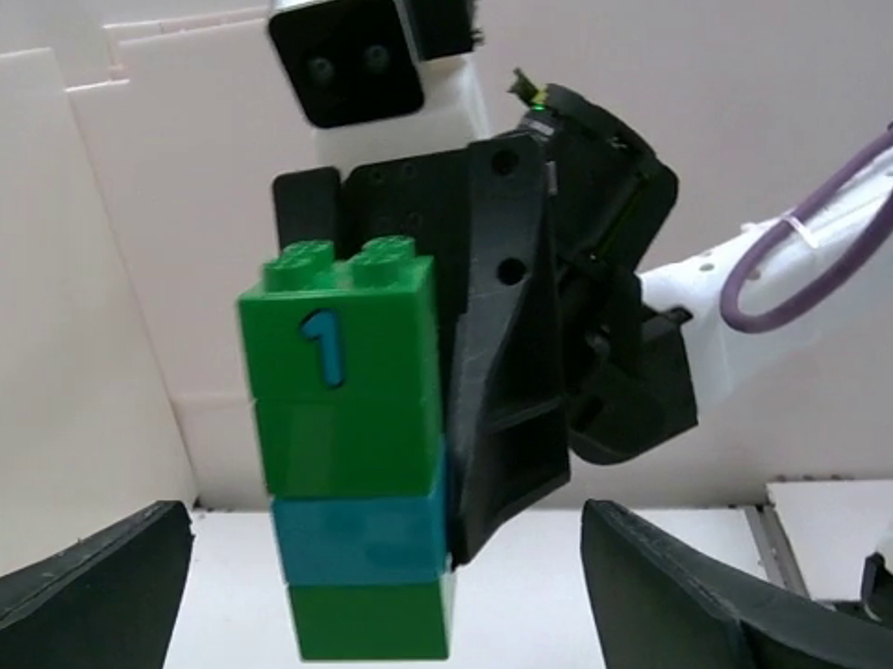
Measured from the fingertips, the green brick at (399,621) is 2.2 cm away.
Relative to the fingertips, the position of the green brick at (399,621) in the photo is lower.
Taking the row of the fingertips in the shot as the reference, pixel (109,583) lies below it.
